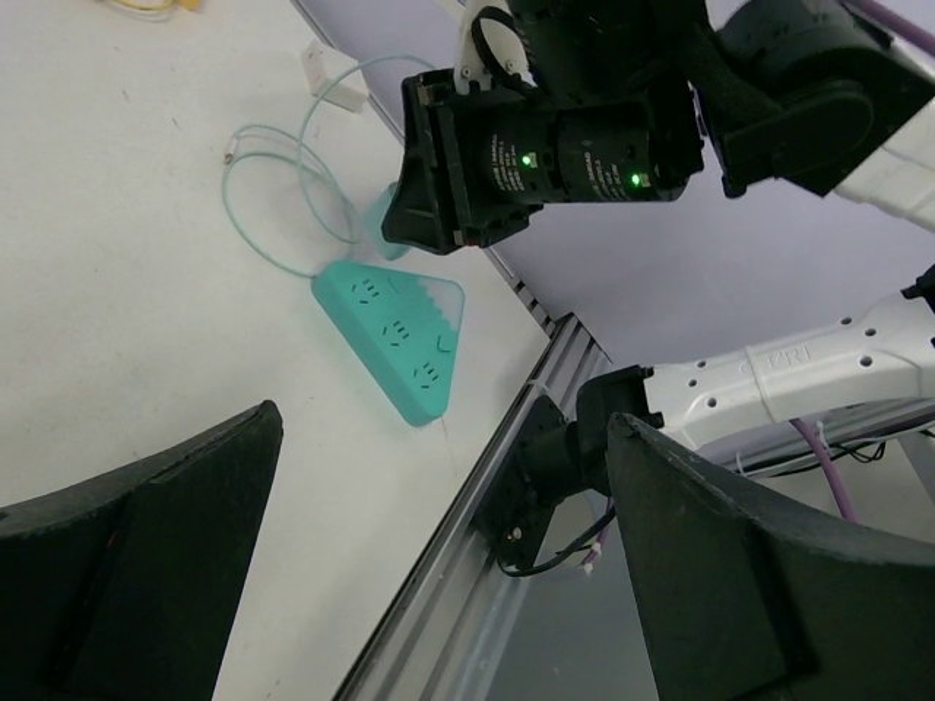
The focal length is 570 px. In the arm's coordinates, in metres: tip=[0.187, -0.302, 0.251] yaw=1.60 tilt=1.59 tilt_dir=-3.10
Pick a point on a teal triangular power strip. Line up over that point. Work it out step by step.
Teal triangular power strip: at (398, 320)
Where the gripper would land: (131, 613)
Error right in the image: about 0.107 m
Error up in the image: about 0.243 m
Image right, in the arm's axes = (cos(yaw), sin(yaw)) = (cos(1.60), sin(1.60)) = (-0.029, 1.000)
Image up, in the arm's axes = (-sin(yaw), cos(yaw)) = (-1.000, -0.029)
Move = error right * image right + error up * image up = 0.107 * (-0.029, 1.000) + 0.243 * (-1.000, -0.029) = (-0.246, 0.100) m
Target = tip + move = (0.187, -0.302) + (-0.246, 0.100) = (-0.059, -0.202) m
Length of the move = sqrt((-0.246)^2 + 0.100^2) = 0.266 m
Already lined up (within 0.02 m)? 0.266 >= 0.02, so no
